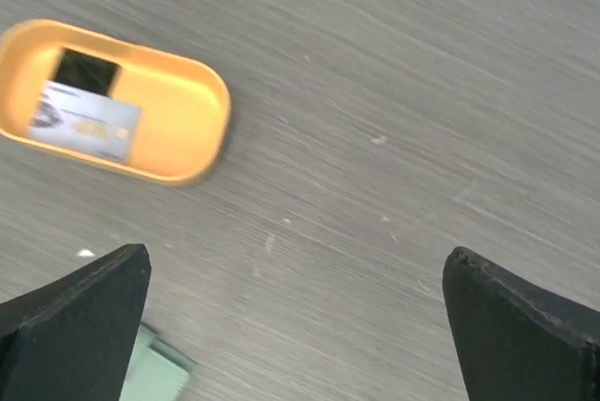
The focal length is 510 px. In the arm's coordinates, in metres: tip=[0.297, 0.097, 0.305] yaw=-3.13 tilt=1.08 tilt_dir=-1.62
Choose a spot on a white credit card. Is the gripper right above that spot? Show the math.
White credit card: pixel (84, 122)
Spot straight below the gripper: (258, 286)
Offset right in the picture ≈ -0.151 m
Offset up in the picture ≈ 0.138 m
Picture right, in the arm's axes = (cos(yaw), sin(yaw)) = (cos(-3.13), sin(-3.13)) = (-1.000, -0.012)
Picture up, in the arm's axes = (-sin(yaw), cos(yaw)) = (0.012, -1.000)
Move = offset right × picture right + offset up × picture up = -0.151 × (-1.000, -0.012) + 0.138 × (0.012, -1.000) = (0.153, -0.136) m
Goal = tip + move = (0.297, 0.097) + (0.153, -0.136) = (0.450, -0.039) m
Length of the move = √(0.153² + (-0.136)²) = 0.205 m
Lined up (within 0.02 m)? 0.205 ≥ 0.02, so no
